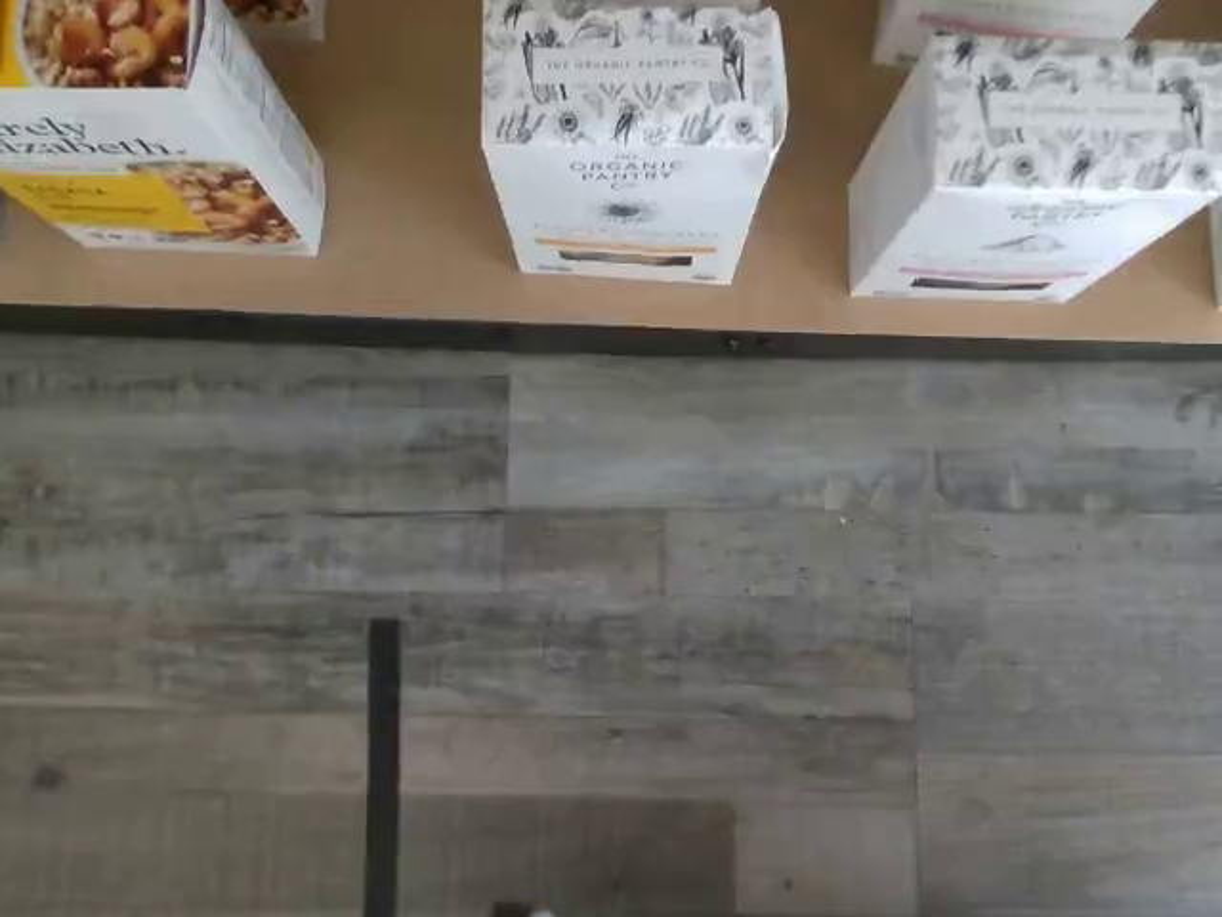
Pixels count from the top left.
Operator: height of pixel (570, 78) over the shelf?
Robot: It's 185mm up.
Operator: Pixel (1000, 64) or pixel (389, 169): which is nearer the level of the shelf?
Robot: Pixel (389, 169) is lower.
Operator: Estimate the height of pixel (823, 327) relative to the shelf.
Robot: It's 0mm up.
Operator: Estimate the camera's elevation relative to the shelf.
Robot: It's 629mm up.
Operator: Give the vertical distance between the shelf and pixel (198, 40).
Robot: Its height is 200mm.
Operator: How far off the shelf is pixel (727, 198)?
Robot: It's 131mm up.
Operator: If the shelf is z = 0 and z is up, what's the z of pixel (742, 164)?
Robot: Its height is 166mm.
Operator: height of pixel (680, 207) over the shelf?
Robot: It's 119mm up.
